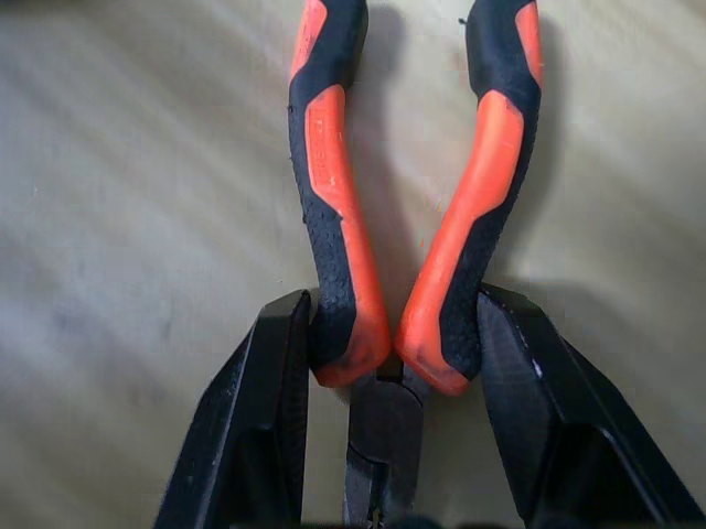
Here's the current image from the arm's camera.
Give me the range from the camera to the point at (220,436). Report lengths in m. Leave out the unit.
0.062
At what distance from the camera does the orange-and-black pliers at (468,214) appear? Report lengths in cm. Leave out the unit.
9.0
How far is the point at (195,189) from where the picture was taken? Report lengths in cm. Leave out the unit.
11.5
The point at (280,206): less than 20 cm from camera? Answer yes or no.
Yes.
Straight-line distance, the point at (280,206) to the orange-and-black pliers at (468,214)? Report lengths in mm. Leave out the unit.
49
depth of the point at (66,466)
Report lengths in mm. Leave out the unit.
101
